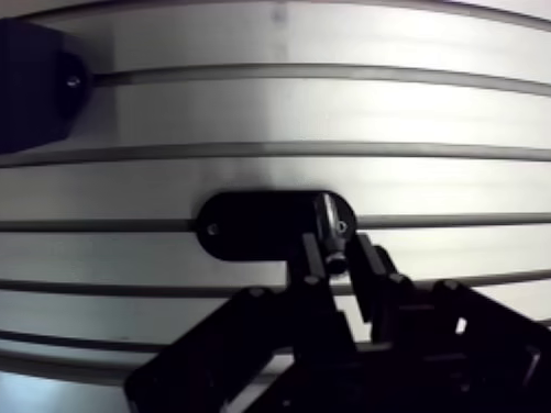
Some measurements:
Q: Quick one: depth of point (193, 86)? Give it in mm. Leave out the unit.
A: 254
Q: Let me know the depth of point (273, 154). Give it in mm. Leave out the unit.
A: 272
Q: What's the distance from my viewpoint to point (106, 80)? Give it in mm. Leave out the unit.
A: 256
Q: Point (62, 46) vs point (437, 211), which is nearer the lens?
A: point (62, 46)
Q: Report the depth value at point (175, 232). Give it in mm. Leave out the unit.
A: 280
